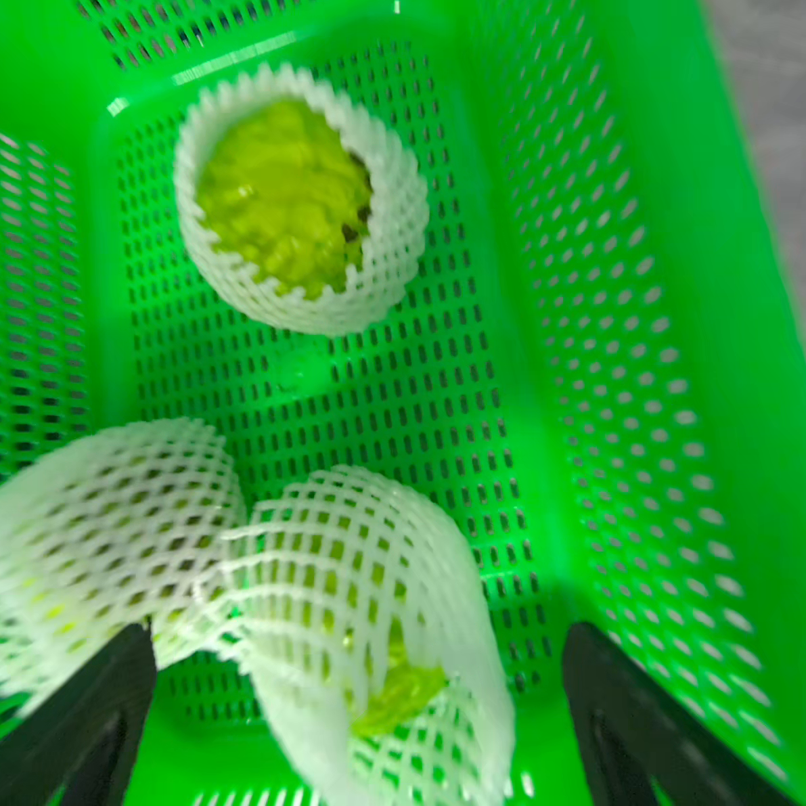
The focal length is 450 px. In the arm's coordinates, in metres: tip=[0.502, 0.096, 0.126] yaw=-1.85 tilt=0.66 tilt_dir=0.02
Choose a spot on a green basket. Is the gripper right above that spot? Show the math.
Green basket: at (579, 384)
Spot straight below the gripper: (372, 609)
Error right in the image ≈ 0.066 m
Error up in the image ≈ 0.063 m
Image right, in the arm's axes = (cos(yaw), sin(yaw)) = (cos(-1.85), sin(-1.85)) = (-0.276, -0.961)
Image up, in the arm's axes = (-sin(yaw), cos(yaw)) = (0.961, -0.276)
Move = error right × image right + error up × image up = 0.066 × (-0.276, -0.961) + 0.063 × (0.961, -0.276) = (0.042, -0.081) m
Goal = tip + move = (0.502, 0.096) + (0.042, -0.081) = (0.544, 0.015) m
Length of the move = √(0.042² + (-0.081)²) = 0.091 m
Lined up (within 0.02 m)? 0.091 ≥ 0.02, so no
